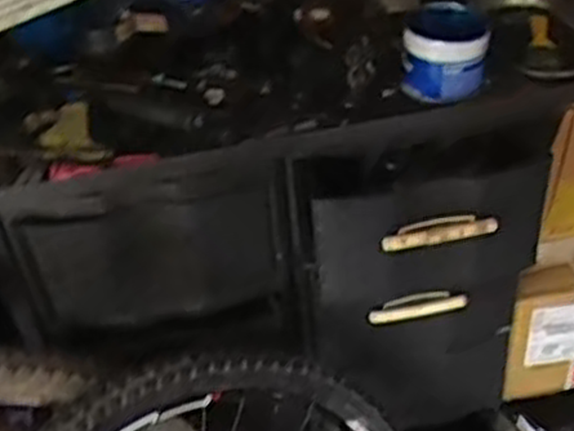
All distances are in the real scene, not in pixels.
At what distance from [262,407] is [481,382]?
416 mm

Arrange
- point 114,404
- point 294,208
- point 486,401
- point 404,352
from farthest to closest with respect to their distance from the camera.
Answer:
point 486,401 > point 404,352 > point 294,208 > point 114,404

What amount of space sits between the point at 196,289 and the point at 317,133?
276 millimetres

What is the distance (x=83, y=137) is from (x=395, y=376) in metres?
0.673

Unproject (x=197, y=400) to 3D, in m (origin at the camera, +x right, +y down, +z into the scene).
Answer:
(-0.115, 0.239, 1.119)

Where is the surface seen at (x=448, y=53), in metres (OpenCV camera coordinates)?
(0.195, -0.195, 1.035)

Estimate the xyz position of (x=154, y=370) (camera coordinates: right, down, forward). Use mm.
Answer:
(-163, 191, 1065)

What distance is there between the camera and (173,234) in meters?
1.081

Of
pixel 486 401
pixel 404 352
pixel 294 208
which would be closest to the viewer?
pixel 294 208

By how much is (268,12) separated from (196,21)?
10.9 cm

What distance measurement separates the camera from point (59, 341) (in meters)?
1.174

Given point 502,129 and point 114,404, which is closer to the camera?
point 114,404

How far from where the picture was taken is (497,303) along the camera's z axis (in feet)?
4.141

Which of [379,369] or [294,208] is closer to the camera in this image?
[294,208]

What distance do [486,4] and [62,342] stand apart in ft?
2.563

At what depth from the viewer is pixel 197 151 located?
101.1cm

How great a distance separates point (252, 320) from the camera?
119.4 cm

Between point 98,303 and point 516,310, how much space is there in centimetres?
63.9

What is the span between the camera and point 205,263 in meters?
1.124

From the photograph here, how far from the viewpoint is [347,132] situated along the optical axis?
41.86 inches

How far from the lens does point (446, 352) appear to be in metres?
1.357

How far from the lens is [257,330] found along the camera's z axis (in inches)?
47.45

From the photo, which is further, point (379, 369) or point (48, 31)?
point (379, 369)
